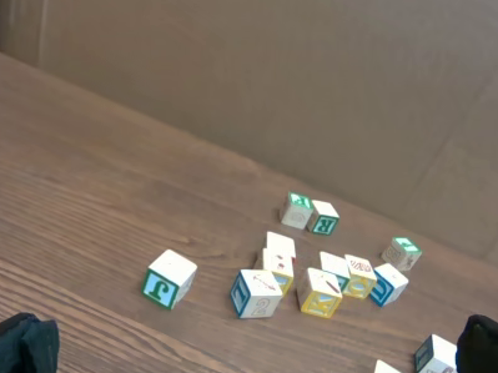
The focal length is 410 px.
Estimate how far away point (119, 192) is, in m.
0.430
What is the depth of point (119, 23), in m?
0.618
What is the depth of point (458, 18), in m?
0.500
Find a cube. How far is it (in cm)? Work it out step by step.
Position in the image: (172, 270)
Edge pixels: (156, 301), (181, 256)
Span in pixels = sqrt((181 - 156)**2 + (301 - 256)**2) = 51 px
True span ~ 3.9 cm
Depth = focal length * true span / span in pixels = 410 * 3.9 / 51 = 31.4 cm
